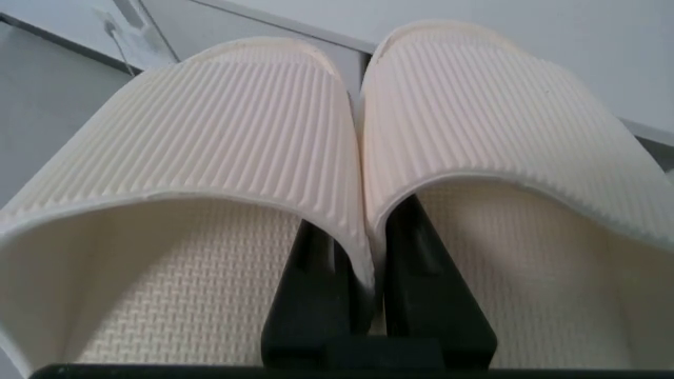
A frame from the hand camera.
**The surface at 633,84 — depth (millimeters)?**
263 millimeters

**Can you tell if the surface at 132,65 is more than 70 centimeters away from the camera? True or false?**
true

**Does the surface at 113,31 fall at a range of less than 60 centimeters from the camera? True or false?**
false

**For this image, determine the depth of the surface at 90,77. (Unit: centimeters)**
146.8 centimeters

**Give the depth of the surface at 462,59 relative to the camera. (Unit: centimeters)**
13.3 centimeters

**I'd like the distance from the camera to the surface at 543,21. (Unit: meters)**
0.295 meters

